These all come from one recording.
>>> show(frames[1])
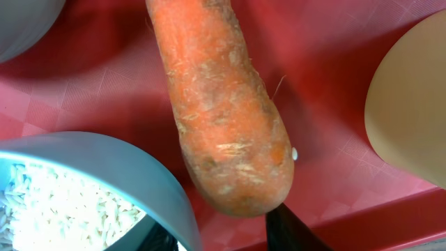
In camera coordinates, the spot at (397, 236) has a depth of 0.112m.
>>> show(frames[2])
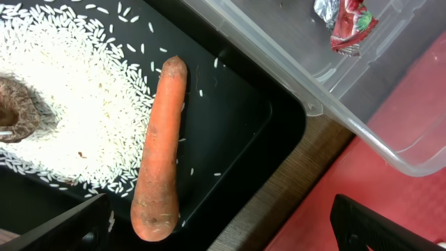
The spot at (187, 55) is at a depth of 0.170m.
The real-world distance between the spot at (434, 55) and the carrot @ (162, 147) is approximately 0.254m.
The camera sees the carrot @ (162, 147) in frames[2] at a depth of 0.166m.
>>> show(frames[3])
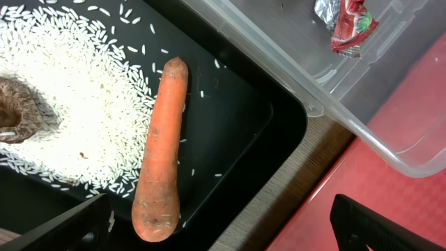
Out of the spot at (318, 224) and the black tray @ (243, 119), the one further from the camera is the spot at (318, 224).
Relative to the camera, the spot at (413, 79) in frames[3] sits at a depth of 0.210m.
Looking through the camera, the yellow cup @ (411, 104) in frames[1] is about 0.079m away.
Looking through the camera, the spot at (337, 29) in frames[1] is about 0.092m away.
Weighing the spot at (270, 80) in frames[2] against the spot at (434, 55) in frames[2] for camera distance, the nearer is the spot at (270, 80) in frames[2].
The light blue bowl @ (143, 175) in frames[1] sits 0.078m from the camera.
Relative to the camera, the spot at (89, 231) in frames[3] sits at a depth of 0.080m.
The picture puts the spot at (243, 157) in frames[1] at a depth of 0.066m.
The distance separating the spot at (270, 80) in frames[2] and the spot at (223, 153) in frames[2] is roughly 0.082m.
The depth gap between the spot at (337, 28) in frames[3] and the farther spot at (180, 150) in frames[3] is 0.036m.
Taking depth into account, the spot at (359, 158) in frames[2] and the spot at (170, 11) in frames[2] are 0.224m apart.
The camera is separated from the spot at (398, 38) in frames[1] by 0.094m.
